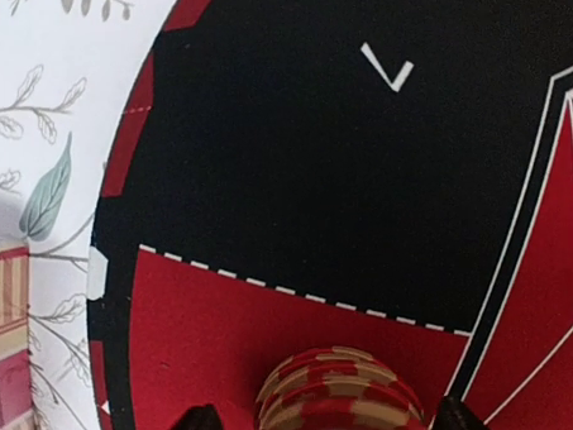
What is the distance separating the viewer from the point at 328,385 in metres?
0.083

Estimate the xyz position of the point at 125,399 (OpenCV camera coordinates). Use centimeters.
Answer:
(-4.8, 5.4, 11.5)

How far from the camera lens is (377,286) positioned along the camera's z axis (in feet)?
0.332

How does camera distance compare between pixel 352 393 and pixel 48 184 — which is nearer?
pixel 352 393

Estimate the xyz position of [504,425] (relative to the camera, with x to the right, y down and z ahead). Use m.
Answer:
(0.058, 0.058, 0.098)

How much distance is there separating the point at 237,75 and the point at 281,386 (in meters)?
0.075

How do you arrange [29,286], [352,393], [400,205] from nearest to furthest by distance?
[352,393] < [400,205] < [29,286]

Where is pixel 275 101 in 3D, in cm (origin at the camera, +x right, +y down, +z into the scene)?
(-0.3, -2.7, 10.2)

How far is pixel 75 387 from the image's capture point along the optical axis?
0.120m

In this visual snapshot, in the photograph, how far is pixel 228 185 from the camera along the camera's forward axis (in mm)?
105

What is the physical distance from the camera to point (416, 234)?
0.099 metres

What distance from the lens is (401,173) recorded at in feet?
0.324

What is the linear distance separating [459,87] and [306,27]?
4.0 centimetres

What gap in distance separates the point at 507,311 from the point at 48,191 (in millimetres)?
132

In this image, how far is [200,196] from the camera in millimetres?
107

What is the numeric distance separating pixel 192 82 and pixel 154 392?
0.086 meters

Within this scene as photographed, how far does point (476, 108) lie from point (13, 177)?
5.34 inches

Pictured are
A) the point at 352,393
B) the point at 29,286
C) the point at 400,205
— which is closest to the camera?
the point at 352,393

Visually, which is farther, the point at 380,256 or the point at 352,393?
the point at 380,256

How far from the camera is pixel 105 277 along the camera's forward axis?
0.369 feet

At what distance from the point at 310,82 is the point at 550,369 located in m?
0.098

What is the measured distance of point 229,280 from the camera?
0.107m
